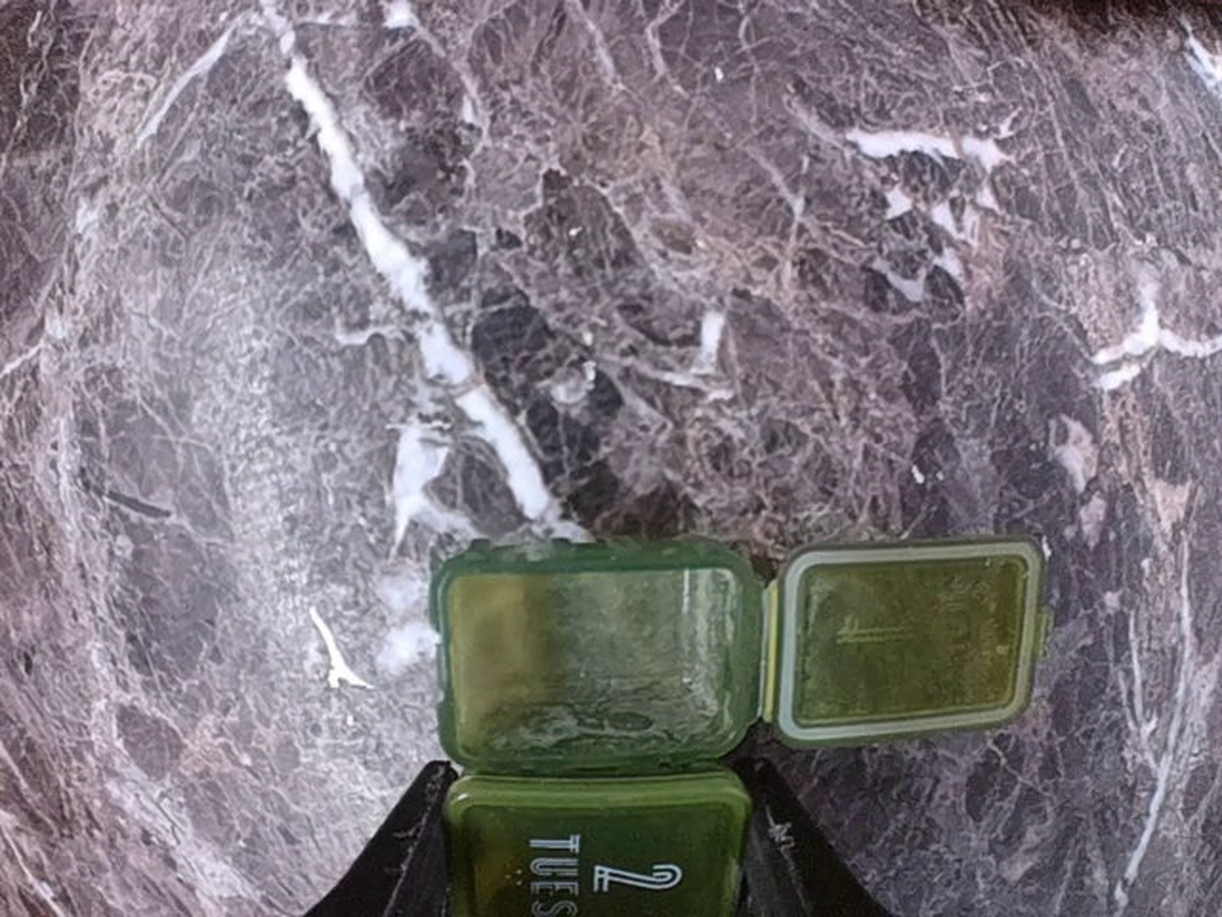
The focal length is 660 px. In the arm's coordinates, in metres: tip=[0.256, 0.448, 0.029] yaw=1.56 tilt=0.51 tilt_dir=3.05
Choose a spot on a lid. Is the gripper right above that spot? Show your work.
Lid: pixel (613, 845)
Going straight down, the gripper lands at: (595, 792)
Error right in the picture ≈ 0.002 m
Error up in the picture ≈ 0.001 m
Picture right, in the arm's axes = (cos(yaw), sin(yaw)) = (cos(1.56), sin(1.56)) = (0.011, 1.000)
Picture up, in the arm's axes = (-sin(yaw), cos(yaw)) = (-1.000, 0.011)
Move = error right × picture right + error up × picture up = 0.002 × (0.011, 1.000) + 0.001 × (-1.000, 0.011) = (-0.001, 0.002) m
Goal = tip + move = (0.256, 0.448) + (-0.001, 0.002) = (0.255, 0.450) m
Length of the move = √((-0.001)² + 0.002²) = 0.002 m
Lined up (within 0.02 m)? 0.002 < 0.02, so yes
